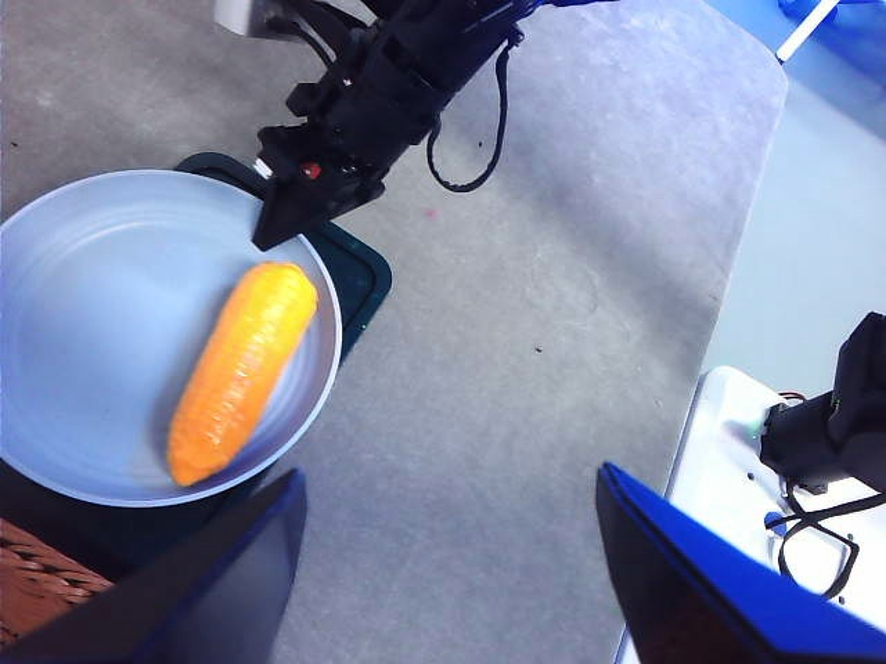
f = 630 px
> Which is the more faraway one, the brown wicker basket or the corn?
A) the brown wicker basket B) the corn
B
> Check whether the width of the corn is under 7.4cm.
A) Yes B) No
A
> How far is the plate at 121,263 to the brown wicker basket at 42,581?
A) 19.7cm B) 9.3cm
A
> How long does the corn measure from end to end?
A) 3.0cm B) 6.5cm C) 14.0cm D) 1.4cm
C
